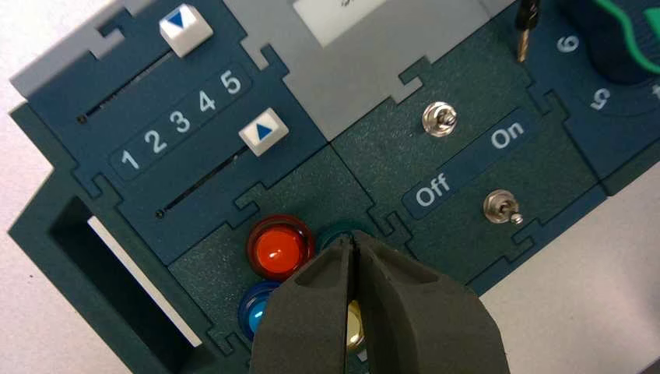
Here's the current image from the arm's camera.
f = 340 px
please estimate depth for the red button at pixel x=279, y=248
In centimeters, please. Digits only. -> 15.7
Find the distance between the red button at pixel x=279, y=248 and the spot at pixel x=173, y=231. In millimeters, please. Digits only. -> 53
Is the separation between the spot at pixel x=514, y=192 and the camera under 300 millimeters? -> yes
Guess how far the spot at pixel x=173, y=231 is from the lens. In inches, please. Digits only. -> 6.4
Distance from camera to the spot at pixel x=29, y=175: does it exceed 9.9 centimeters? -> yes
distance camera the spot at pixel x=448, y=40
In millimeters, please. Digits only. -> 162
